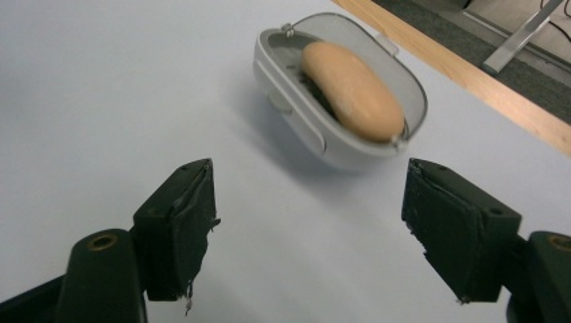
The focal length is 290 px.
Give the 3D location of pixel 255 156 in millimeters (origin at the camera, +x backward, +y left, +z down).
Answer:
(-225, 23, -3)

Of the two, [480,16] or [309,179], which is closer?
[309,179]

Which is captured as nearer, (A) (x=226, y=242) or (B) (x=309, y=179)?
(A) (x=226, y=242)

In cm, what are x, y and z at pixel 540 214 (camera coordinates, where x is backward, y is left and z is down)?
(-21.5, -18.9, 4.0)

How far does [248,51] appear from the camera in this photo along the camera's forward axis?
275mm

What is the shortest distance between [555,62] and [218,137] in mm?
1593

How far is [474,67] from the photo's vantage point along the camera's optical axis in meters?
0.307

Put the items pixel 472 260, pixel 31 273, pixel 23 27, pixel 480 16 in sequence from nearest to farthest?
1. pixel 472 260
2. pixel 31 273
3. pixel 23 27
4. pixel 480 16

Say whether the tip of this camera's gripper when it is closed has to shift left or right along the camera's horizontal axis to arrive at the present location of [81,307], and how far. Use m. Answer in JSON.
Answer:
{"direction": "left", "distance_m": 0.043}

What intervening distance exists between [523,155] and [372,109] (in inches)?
6.16

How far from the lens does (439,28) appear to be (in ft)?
4.225

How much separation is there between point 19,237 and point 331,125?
0.213 m

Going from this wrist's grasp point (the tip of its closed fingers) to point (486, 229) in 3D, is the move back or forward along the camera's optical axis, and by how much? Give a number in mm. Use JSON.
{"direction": "back", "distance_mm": 47}

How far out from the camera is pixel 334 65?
0.625 ft

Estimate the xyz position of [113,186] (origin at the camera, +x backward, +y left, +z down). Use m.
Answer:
(-0.208, 0.122, 0.018)

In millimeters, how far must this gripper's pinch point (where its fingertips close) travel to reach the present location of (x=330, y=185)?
108

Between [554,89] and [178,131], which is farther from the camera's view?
[554,89]

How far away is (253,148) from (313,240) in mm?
82

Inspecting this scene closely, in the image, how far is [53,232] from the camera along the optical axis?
19.2cm

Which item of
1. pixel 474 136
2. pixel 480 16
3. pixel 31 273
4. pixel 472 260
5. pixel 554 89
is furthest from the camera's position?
pixel 480 16

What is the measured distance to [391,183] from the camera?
0.722 feet

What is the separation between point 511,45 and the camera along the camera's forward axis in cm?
121.0

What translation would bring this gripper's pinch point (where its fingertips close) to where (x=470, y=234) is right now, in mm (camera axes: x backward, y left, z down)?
(45, -34, 11)

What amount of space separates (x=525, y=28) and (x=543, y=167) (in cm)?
142.9

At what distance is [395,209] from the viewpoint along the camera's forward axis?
0.211 meters

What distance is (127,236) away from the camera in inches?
2.58

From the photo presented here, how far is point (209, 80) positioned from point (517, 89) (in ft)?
4.432
